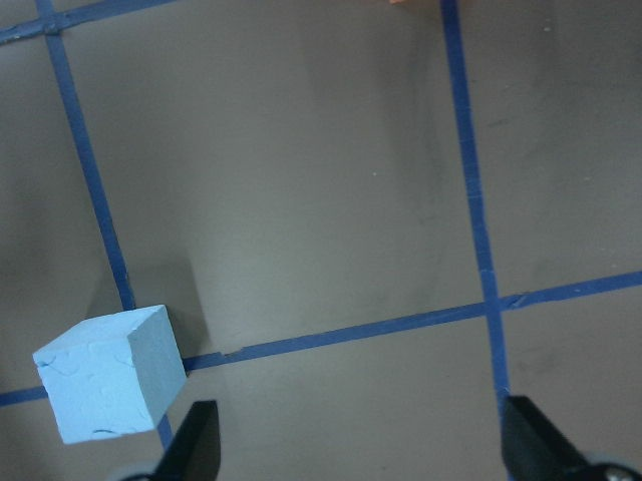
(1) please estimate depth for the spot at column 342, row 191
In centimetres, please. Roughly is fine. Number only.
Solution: 30
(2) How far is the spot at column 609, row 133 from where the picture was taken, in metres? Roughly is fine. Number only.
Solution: 0.29
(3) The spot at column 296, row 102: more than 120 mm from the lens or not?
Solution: yes
